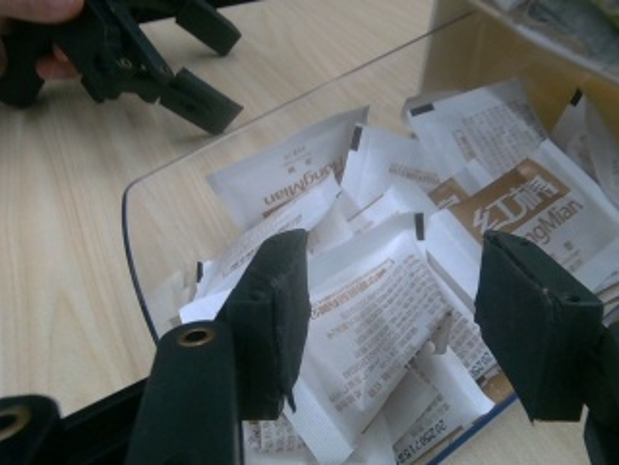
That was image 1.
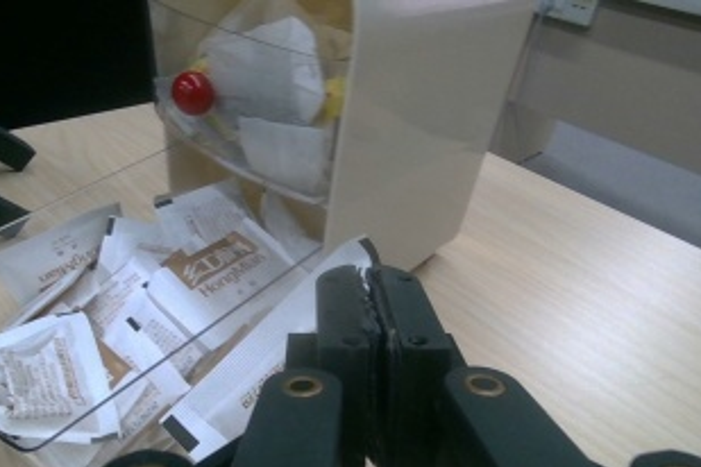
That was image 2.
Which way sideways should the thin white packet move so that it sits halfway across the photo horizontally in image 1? left
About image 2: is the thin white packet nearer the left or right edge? left
